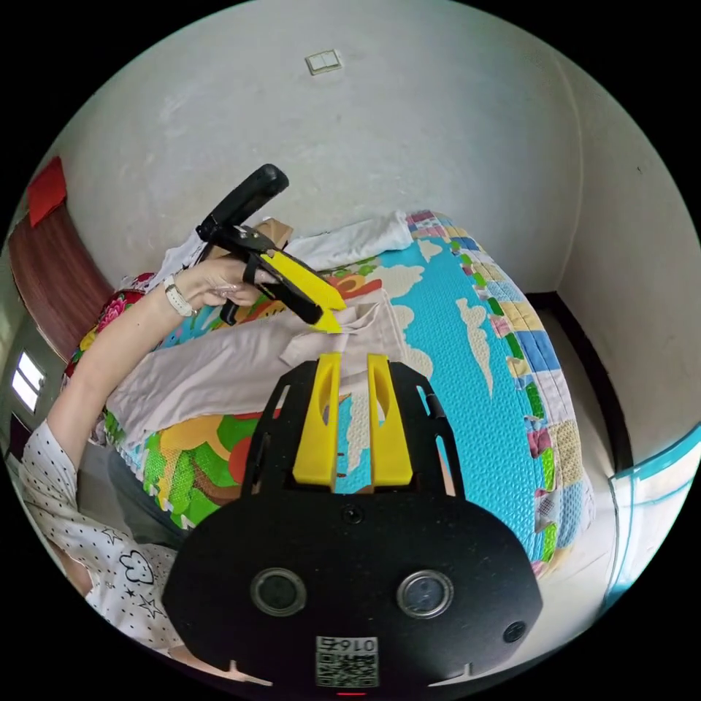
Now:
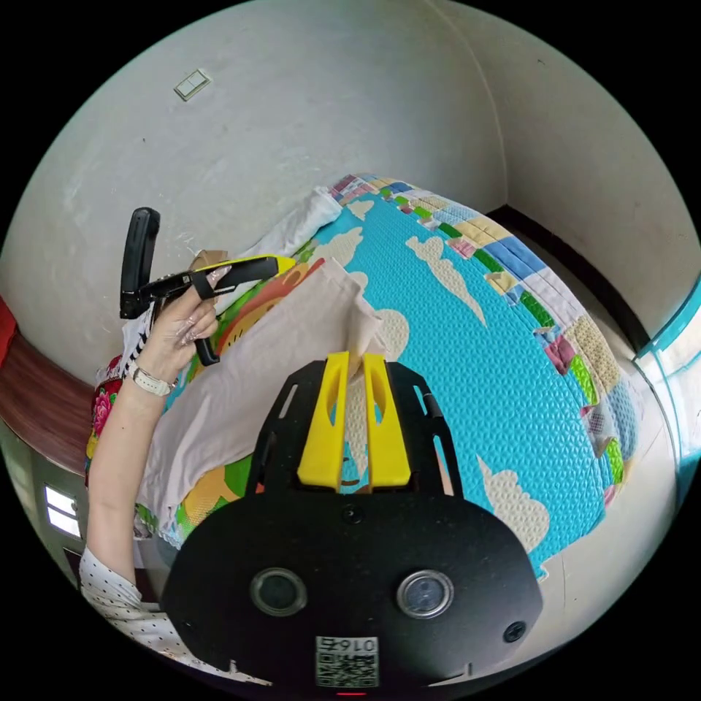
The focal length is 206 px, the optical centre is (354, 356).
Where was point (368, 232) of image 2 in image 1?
[428, 275]
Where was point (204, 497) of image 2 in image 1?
[186, 436]
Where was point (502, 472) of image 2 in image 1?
hidden
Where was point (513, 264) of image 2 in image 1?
[534, 356]
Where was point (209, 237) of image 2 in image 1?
[283, 209]
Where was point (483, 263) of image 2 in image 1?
[510, 347]
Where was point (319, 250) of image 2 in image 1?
[379, 270]
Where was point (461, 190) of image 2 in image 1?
[519, 263]
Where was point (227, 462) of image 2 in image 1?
[229, 413]
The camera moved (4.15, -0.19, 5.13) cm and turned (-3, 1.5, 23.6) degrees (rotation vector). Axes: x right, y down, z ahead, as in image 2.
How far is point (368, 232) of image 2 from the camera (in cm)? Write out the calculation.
In image 1: (428, 275)
Lens distortion: too large to triangulate
Depth by eye ≈ 42.6 cm
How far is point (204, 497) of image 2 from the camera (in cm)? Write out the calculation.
In image 1: (186, 436)
Lens distortion: too large to triangulate
Depth by eye ≈ 33.8 cm
